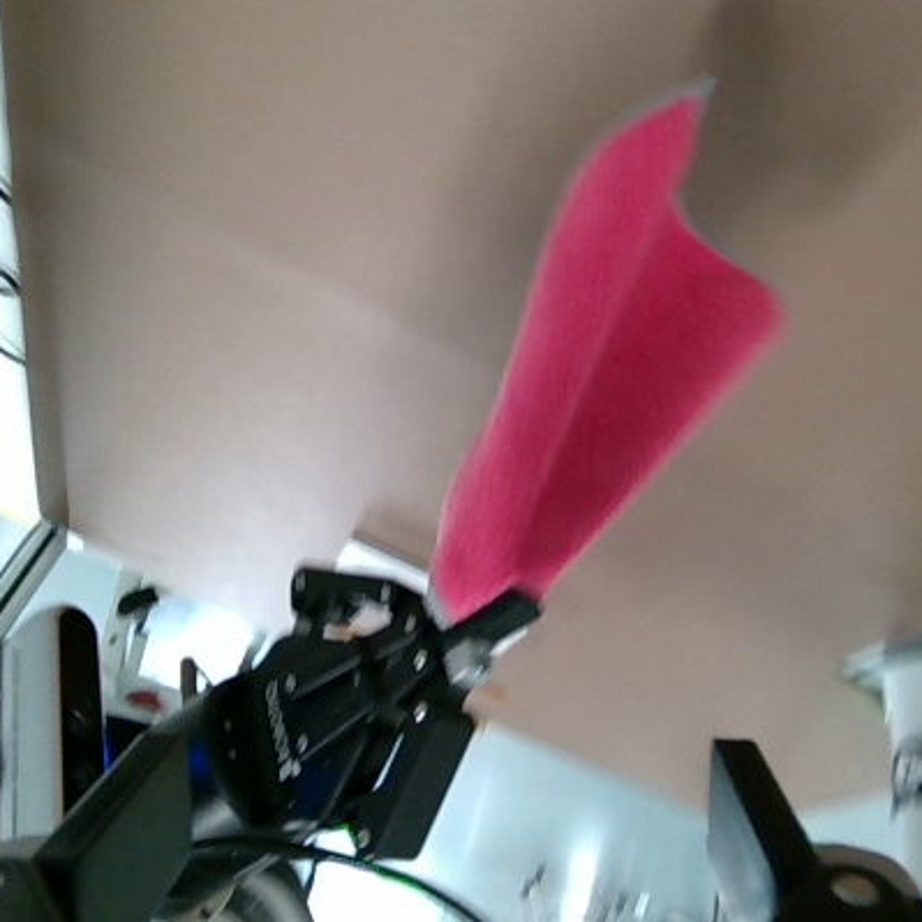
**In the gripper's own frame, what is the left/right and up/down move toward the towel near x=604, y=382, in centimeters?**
It's 5.9 centimeters to the right and 5.0 centimeters up.

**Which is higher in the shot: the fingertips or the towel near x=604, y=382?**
The towel near x=604, y=382 is higher in the shot.

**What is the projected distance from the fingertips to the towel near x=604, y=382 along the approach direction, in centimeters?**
30.7 centimeters in the pointing direction.

